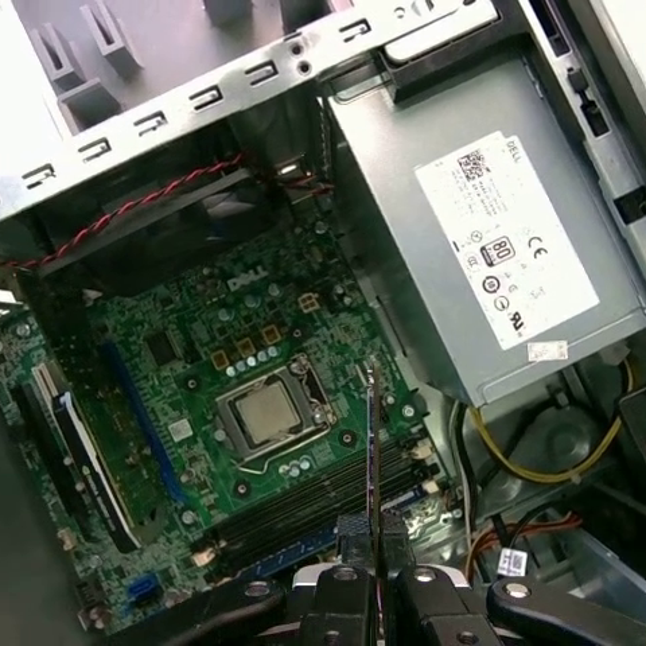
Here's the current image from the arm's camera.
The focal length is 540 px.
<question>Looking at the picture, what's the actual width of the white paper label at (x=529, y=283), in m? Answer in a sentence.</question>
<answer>I'd estimate 0.042 metres.</answer>
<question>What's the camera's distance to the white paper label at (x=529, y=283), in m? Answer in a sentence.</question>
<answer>I'd say 0.205 metres.</answer>
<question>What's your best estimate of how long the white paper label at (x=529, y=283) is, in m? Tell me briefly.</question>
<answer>About 0.077 metres, I think.</answer>
